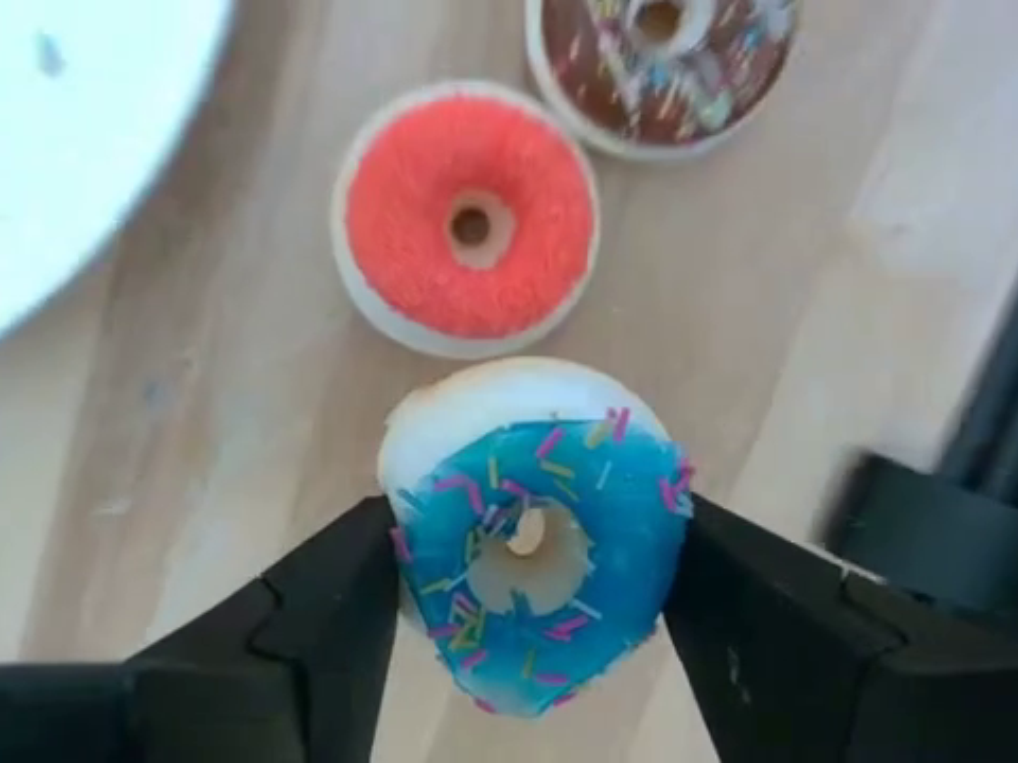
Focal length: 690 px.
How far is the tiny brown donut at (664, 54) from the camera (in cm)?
12.4
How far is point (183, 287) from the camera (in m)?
0.135
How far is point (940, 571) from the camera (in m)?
0.153
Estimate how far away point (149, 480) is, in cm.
14.1
